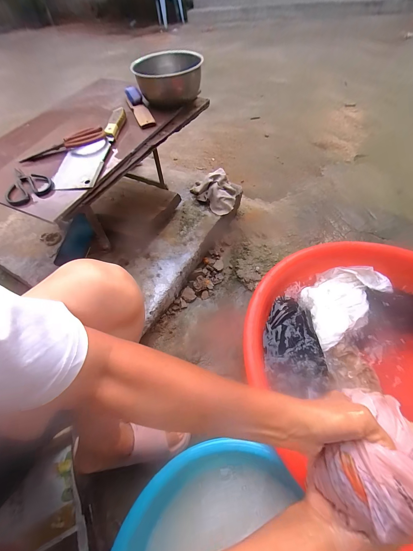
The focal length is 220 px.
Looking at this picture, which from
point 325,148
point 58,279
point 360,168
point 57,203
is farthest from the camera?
point 325,148

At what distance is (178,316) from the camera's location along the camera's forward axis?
2.150ft

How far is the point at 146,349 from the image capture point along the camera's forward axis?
24.3cm

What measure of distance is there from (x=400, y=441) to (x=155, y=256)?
0.61m

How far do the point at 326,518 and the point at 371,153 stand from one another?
1.60 m

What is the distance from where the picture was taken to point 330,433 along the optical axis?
0.22m

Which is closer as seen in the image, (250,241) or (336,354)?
(336,354)

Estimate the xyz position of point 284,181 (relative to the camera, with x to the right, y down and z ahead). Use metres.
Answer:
(0.398, -0.478, 1.121)

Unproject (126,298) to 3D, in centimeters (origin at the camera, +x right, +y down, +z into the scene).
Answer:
(-9.6, 2.7, 26.1)

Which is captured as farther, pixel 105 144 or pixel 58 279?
pixel 105 144

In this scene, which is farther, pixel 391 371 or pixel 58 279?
pixel 391 371

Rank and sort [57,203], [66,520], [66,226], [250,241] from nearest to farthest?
[57,203]
[66,520]
[66,226]
[250,241]

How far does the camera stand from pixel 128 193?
0.74 m

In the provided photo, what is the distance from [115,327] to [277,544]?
279 millimetres

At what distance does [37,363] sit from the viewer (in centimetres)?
16.1

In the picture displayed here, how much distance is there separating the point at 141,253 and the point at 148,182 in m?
0.30

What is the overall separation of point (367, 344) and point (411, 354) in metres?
0.09

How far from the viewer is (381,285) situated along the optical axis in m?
0.63

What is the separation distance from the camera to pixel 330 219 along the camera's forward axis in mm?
953

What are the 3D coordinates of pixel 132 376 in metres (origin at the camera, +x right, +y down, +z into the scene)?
(-0.074, 0.100, 0.217)

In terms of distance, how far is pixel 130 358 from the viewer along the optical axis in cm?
22.3

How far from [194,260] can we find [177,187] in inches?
14.40

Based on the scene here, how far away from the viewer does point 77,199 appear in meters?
0.41
